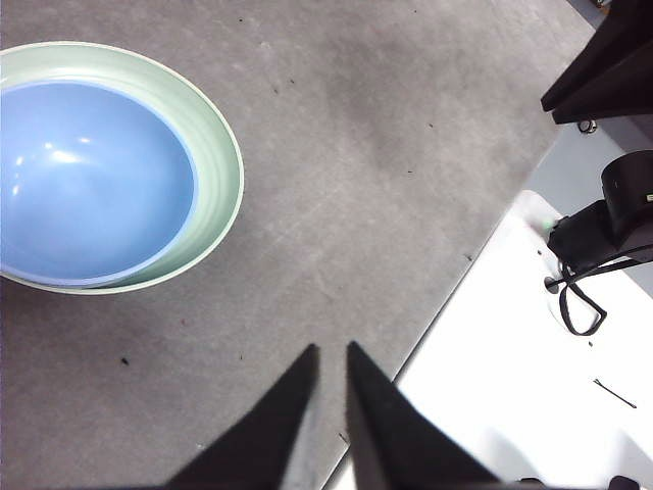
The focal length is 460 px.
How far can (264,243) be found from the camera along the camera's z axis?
1.229ft

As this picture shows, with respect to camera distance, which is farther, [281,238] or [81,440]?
[281,238]

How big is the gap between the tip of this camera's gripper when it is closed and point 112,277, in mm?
191

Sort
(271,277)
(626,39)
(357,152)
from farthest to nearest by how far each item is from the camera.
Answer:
(357,152)
(271,277)
(626,39)

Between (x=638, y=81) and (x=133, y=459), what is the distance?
1.170 ft

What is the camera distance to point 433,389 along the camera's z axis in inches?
15.10

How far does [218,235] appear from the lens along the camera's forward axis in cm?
28.8

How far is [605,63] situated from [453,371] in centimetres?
25.7

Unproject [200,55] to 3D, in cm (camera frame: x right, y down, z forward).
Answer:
(-12.1, -17.2, 42.2)

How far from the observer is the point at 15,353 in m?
0.275

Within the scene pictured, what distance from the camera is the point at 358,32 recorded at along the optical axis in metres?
0.540

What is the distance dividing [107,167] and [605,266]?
45.6 cm

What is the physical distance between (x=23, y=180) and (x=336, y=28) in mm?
366

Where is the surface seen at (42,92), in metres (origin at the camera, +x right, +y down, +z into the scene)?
(-0.178, -0.093, 0.283)

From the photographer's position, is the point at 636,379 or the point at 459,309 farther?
the point at 636,379

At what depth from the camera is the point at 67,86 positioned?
0.288 metres

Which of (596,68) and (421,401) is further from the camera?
(421,401)

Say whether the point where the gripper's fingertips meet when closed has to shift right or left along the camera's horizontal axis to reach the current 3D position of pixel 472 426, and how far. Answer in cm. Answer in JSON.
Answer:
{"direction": "right", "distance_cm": 11.4}

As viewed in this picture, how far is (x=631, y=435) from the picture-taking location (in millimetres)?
455

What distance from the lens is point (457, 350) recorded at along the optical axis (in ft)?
1.344

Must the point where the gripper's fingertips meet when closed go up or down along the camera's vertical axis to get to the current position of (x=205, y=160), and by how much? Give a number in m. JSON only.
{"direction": "up", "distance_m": 0.089}

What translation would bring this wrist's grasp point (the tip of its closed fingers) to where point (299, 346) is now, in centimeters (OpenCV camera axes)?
(-2.7, 4.7, 22.8)

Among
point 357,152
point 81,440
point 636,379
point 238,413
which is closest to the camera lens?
point 81,440

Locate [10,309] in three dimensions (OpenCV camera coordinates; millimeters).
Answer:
(-197, 39, 283)

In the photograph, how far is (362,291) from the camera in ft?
1.299

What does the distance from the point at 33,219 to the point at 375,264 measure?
25.9 centimetres

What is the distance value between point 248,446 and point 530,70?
723 mm
